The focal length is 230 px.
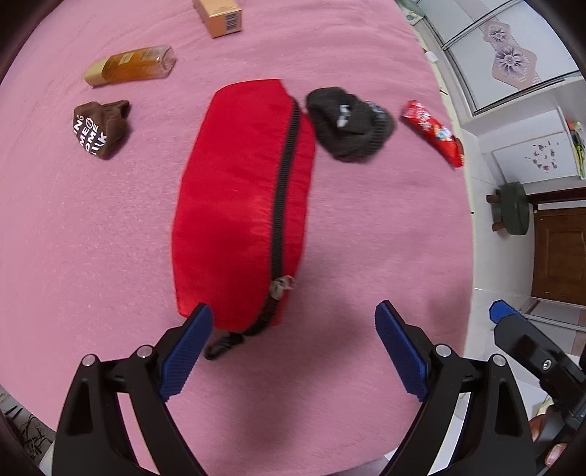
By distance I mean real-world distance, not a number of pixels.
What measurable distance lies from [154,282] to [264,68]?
22.3 centimetres

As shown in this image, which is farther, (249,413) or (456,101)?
(456,101)

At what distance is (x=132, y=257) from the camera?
150mm

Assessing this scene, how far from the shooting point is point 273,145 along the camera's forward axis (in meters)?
0.15

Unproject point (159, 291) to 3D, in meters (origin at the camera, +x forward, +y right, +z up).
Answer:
(0.155, -0.107, -0.038)

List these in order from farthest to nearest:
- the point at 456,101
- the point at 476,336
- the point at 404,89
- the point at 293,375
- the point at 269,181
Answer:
1. the point at 476,336
2. the point at 456,101
3. the point at 404,89
4. the point at 293,375
5. the point at 269,181

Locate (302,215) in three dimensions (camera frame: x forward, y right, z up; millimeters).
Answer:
(174, 7, 22)

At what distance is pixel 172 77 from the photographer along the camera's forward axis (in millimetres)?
152

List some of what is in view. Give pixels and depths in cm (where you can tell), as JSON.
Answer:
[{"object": "red pouch", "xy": [238, 205], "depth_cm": 14.1}, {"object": "red snack packet", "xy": [432, 133], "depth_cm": 20.0}, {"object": "pink bed", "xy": [110, 238], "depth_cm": 14.5}, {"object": "brown wrapper", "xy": [101, 128]}]

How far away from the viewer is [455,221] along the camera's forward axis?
0.23 m

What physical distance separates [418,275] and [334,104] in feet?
0.61

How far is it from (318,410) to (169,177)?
259mm

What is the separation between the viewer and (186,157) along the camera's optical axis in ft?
0.53

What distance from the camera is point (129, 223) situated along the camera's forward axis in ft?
0.49

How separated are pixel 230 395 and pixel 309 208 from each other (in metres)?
0.18

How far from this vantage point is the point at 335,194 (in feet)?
0.62

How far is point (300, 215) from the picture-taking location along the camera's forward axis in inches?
6.77

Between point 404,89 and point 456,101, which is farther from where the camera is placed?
point 456,101
